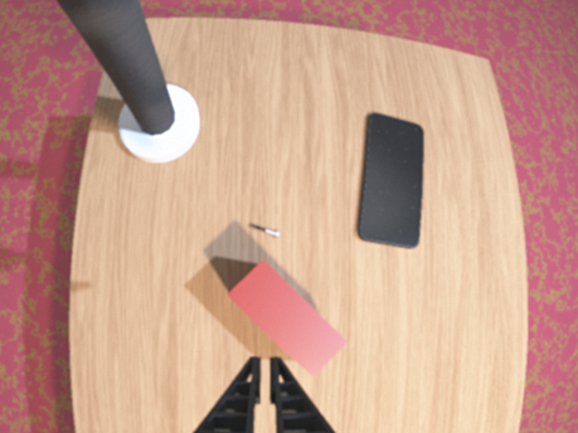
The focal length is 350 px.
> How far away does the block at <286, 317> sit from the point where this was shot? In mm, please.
Around 285 millimeters
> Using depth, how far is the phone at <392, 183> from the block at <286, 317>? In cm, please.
Around 19.9 centimeters
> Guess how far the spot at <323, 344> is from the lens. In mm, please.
Around 285 millimeters
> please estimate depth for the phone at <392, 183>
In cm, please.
Around 38.6 centimeters
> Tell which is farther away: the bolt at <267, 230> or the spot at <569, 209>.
The spot at <569, 209>
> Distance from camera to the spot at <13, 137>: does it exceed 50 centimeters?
Yes
